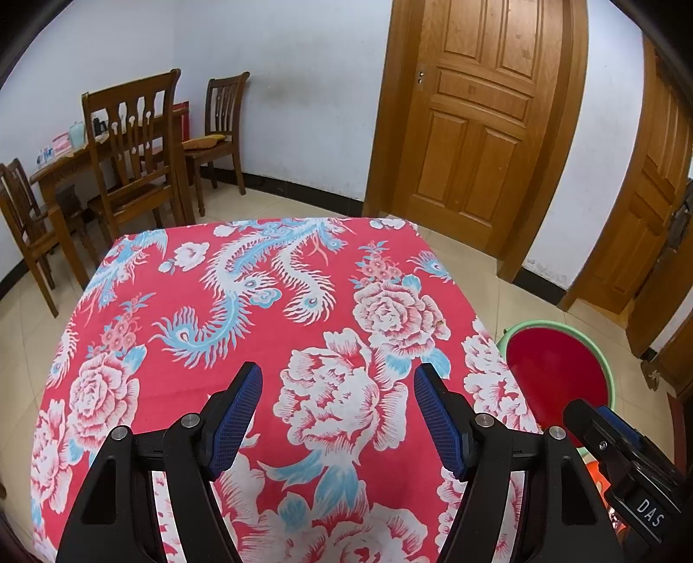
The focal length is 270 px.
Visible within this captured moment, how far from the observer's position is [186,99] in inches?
57.99

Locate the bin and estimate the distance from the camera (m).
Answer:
[558,372], 0.369 m

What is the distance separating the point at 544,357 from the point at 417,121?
4.641ft

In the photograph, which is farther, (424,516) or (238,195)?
(238,195)

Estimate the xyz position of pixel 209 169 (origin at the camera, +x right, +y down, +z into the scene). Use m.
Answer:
(-1.050, -1.019, 1.794)

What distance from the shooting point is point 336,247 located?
39.9cm

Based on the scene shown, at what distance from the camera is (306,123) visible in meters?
1.37

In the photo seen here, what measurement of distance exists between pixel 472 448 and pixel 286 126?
181.0 centimetres

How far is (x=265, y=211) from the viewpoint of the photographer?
161.3 cm

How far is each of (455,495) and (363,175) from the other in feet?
5.05

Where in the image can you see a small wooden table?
(65,164)

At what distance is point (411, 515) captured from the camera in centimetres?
15.2

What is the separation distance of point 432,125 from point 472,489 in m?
1.63

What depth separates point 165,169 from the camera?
0.87m

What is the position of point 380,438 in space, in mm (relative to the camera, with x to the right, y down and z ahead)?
(34, 120, 202)

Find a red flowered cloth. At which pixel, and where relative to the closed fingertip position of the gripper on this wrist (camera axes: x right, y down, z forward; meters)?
[269,303], offset (-0.082, -0.027, 0.172)

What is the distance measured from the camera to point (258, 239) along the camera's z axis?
0.40 metres

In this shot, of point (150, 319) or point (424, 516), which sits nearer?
point (424, 516)

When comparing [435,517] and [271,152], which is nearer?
[435,517]

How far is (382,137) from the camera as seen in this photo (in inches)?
48.09
